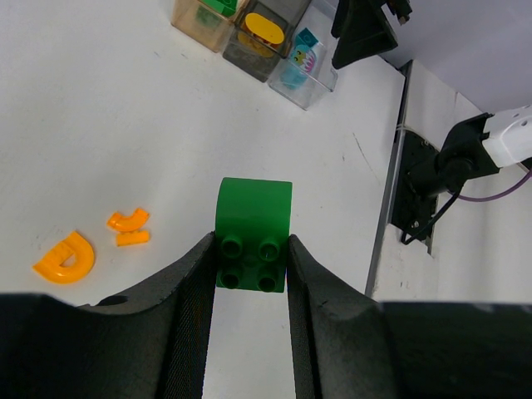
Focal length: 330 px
Q1. Point to a tan-brown box, then give the depth in millimetres. If something is missing from the image, reply "unknown".
A1. (195, 17), 423 mm

Q2. What is the maximum extent of the green square plastic brick? I need it in millimetres. Tell me briefly. If something is missing from the image, reply "unknown".
A2. My estimate is 49 mm.

